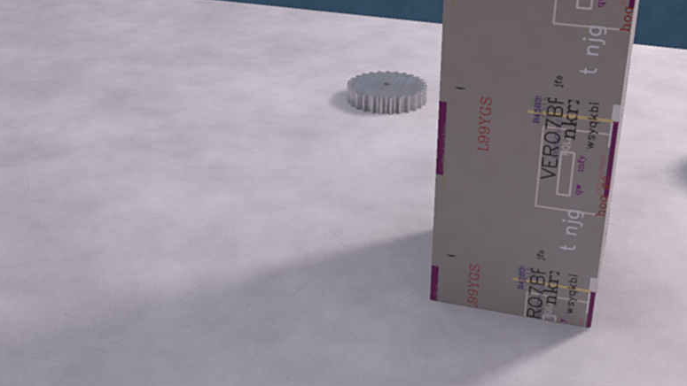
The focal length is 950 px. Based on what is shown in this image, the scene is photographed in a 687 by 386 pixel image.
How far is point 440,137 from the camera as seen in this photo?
0.38 metres

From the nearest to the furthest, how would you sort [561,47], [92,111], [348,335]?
[561,47], [348,335], [92,111]

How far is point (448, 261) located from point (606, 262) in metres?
0.09

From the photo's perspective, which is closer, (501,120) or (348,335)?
(501,120)

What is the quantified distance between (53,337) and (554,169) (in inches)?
8.34

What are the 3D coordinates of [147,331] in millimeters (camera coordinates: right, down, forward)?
(-80, 57, 393)

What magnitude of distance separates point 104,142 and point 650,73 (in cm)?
38.4

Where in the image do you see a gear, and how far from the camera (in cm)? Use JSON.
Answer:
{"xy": [386, 92], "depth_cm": 61.2}

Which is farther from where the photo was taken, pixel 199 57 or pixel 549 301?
pixel 199 57

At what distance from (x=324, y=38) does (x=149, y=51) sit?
0.14 meters

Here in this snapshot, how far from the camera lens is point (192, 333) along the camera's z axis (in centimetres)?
39.1

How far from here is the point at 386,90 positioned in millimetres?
615

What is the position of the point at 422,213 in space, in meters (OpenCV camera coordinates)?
(0.040, 0.011, 0.486)

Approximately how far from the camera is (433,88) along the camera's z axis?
25.72 inches

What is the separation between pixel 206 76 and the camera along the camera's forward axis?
2.211ft

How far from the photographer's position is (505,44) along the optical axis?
35.3 centimetres

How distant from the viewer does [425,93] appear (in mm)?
619

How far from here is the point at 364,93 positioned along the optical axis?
611 millimetres
